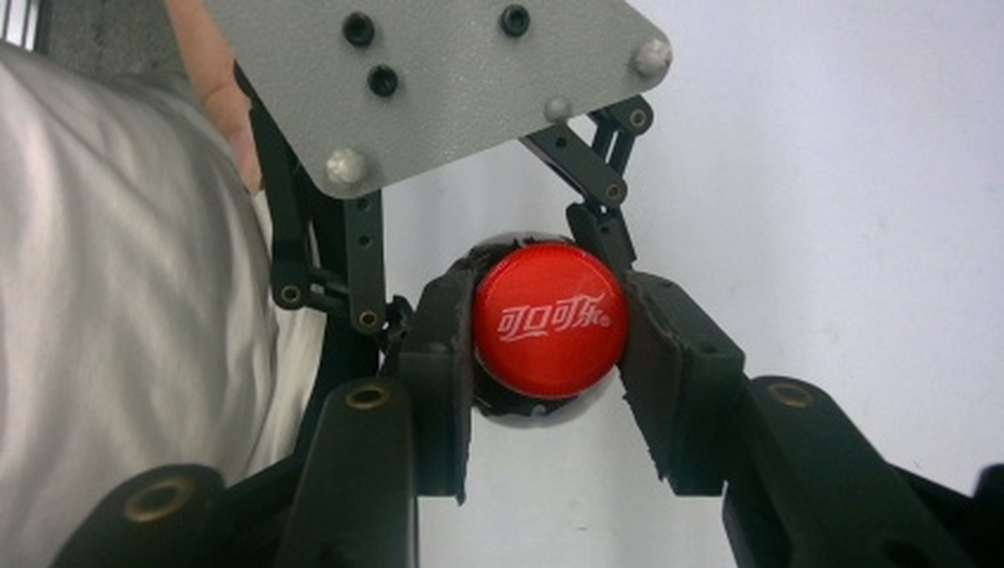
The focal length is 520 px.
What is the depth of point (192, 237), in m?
0.294
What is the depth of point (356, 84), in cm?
10.8
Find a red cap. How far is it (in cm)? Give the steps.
Location: (545, 330)
Endpoints: (550, 242), (550, 398)
Apparent span = 398 - 242 = 156 px
Real span ~ 3.1 cm
Distance from the camera = focal length * real span / apparent span = 520 * 3.1 / 156 = 10.3 cm
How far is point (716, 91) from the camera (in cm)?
33.0
